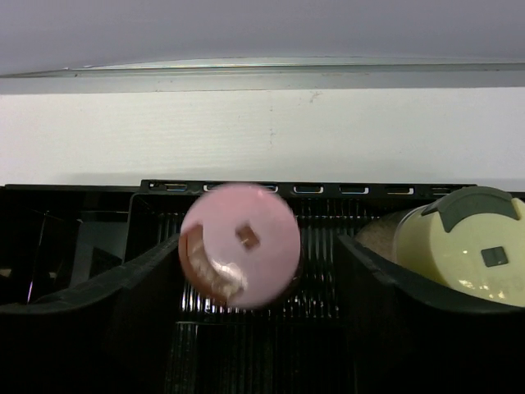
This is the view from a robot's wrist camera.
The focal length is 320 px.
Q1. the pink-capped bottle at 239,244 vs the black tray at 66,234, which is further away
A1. the black tray

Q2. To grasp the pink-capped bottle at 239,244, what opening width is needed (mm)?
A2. roughly 45 millimetres

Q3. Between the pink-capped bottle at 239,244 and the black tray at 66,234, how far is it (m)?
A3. roughly 0.171 metres

